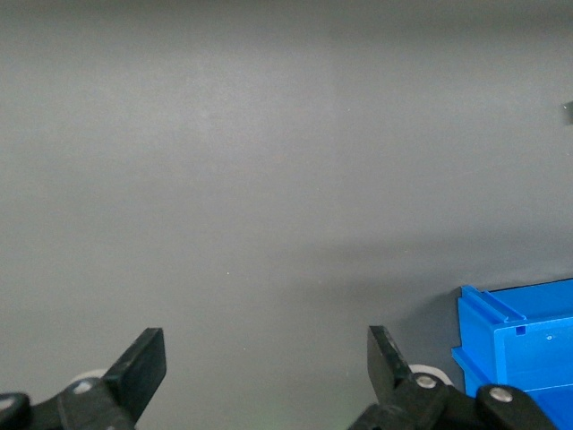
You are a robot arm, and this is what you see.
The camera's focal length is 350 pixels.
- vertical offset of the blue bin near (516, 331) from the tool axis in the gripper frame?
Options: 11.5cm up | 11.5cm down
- 11.5cm down
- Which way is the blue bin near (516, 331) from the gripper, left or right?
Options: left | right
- right
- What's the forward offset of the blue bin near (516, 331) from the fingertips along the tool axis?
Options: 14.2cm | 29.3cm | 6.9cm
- 29.3cm
